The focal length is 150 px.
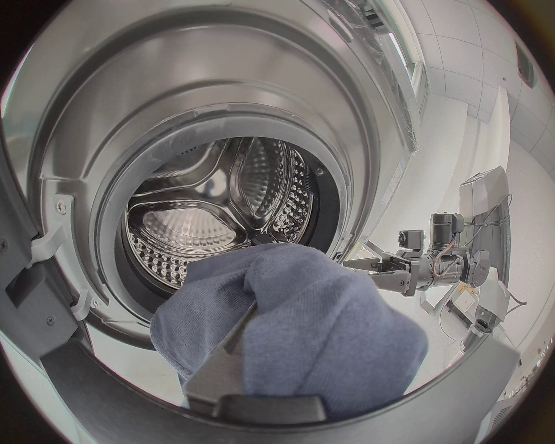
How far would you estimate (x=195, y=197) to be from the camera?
1.186 ft

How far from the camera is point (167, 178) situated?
0.987 feet

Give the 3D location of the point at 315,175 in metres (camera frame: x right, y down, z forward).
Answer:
(0.053, -0.064, 0.197)

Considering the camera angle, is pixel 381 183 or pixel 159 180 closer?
pixel 381 183

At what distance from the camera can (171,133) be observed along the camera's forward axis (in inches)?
2.68

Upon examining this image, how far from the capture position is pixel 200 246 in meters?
0.45

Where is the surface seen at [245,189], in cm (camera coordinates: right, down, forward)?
(-9.2, -9.6, 43.0)

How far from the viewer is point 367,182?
210 mm

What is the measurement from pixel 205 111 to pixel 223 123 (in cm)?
1.3

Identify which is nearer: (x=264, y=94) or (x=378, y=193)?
(x=264, y=94)

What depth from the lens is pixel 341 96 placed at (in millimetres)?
111

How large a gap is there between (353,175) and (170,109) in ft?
0.68

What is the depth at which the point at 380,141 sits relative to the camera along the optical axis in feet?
0.55

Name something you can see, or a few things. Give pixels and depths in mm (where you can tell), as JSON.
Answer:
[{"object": "steel drum", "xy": [232, 202], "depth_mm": 423}, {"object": "cloth", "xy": [324, 324]}]

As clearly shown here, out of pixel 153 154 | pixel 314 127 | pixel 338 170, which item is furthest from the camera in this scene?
pixel 338 170

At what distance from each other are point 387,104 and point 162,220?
0.54m

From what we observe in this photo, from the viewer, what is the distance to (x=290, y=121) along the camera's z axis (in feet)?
0.33

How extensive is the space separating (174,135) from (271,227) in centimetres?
48.5
